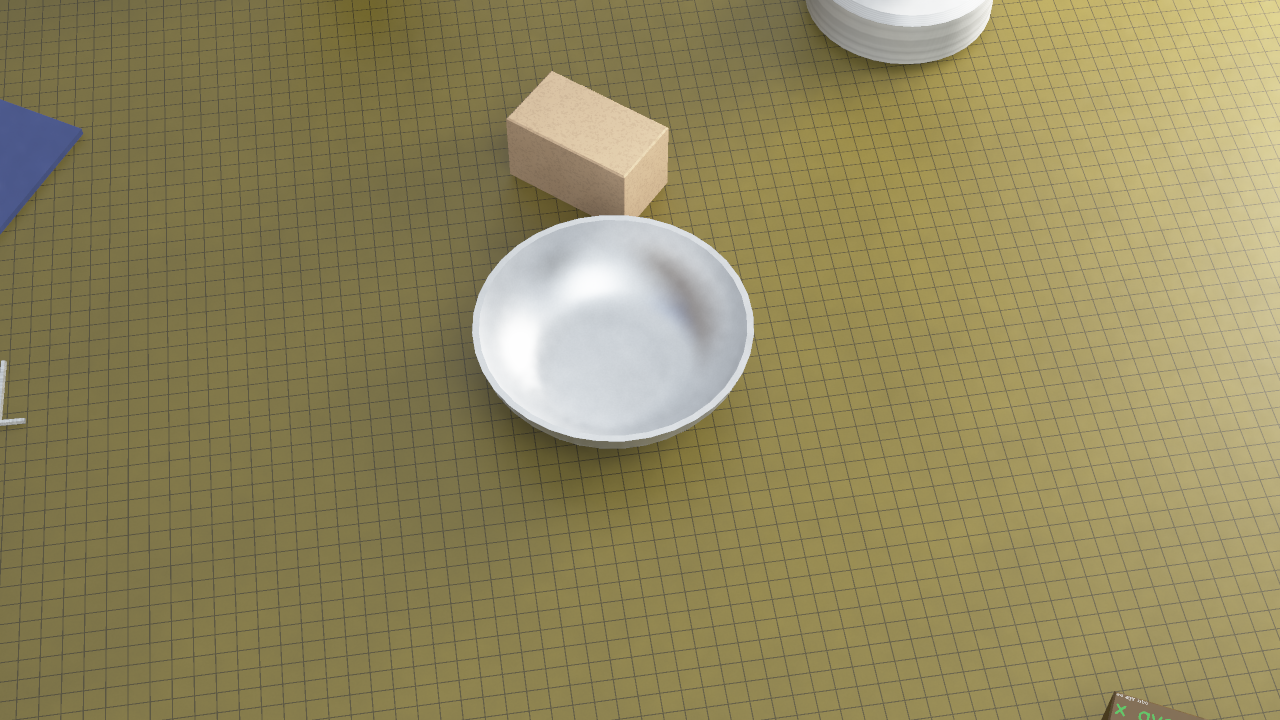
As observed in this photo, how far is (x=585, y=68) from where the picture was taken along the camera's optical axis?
1.013 meters

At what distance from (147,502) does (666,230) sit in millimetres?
265

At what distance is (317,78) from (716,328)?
0.872 ft

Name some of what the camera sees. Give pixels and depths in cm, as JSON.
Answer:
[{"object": "bowl", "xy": [613, 330], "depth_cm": 91.0}]

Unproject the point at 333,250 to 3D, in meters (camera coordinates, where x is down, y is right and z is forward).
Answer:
(-0.053, -0.148, 0.942)

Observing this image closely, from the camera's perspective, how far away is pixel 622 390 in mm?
890

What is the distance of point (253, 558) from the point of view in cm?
84.3

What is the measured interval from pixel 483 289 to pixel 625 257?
7.4 centimetres

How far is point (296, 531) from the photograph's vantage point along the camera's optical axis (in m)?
0.851

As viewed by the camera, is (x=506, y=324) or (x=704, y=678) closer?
(x=704, y=678)

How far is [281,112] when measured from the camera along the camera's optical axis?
99.4 cm

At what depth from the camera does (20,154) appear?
97.2 centimetres

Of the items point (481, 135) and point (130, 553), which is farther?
point (481, 135)

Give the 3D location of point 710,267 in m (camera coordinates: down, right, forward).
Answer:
(-0.043, 0.033, 0.900)

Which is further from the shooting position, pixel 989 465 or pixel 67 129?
pixel 67 129

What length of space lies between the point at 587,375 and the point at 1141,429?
0.832 ft

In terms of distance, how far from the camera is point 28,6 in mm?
1038

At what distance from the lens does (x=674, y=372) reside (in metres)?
0.896
